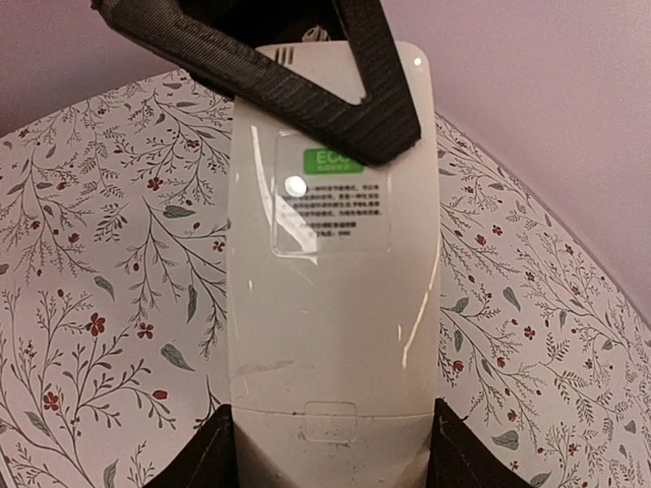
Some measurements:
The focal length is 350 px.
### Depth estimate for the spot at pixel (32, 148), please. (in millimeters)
The depth is 323 mm.

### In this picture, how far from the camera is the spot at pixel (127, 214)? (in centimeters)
It's about 30.7 cm away.

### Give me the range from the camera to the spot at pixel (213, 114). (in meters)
Depth: 0.424 m.

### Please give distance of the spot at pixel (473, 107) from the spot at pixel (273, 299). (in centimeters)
Somewhere around 57.9 cm.

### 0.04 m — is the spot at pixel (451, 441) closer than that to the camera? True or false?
False

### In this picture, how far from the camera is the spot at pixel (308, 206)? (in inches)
I'd say 3.2 in.

